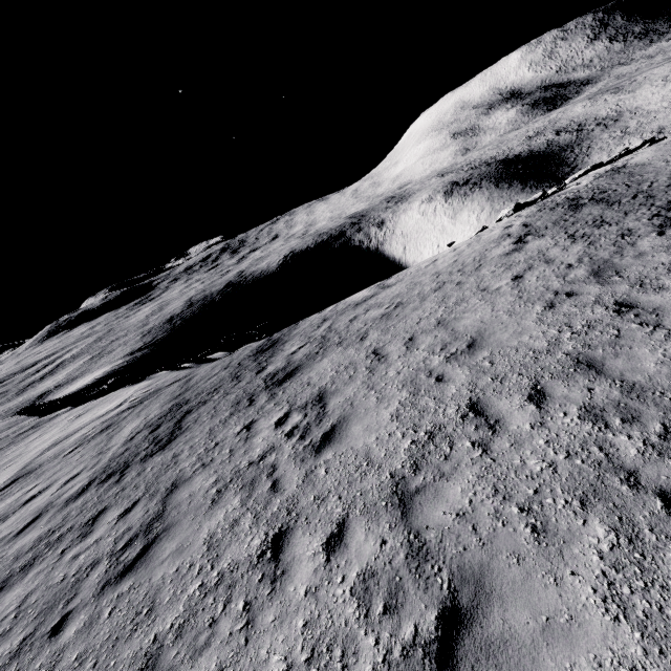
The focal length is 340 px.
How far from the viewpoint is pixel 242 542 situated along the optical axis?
567cm

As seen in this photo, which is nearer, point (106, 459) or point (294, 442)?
point (294, 442)

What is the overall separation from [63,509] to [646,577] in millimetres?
12447

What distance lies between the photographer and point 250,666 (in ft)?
13.0

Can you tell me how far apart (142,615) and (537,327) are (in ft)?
30.1

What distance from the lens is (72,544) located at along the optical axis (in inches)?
301

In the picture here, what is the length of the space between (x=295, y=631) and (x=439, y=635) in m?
1.76

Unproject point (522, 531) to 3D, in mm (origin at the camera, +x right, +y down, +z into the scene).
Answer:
(2260, 2361, 4051)

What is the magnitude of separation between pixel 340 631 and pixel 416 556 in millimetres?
1231

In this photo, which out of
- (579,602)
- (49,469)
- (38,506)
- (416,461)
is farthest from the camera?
(49,469)

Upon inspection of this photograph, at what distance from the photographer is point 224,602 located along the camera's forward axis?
483cm

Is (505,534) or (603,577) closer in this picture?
(603,577)

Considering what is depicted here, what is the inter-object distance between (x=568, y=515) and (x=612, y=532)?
1.36ft

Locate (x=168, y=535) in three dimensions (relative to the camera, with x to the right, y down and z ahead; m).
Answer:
(-3.29, 3.93, 6.59)

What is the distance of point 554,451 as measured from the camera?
480 cm

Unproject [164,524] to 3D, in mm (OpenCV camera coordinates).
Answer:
(-3541, 3909, 6930)

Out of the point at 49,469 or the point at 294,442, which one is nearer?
the point at 294,442

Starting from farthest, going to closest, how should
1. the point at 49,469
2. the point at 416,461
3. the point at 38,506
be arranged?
1. the point at 49,469
2. the point at 38,506
3. the point at 416,461

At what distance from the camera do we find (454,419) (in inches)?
243

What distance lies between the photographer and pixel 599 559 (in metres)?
3.51

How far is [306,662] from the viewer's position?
3.78 m

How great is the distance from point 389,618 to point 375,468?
2.27 metres

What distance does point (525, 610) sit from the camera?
3393 mm
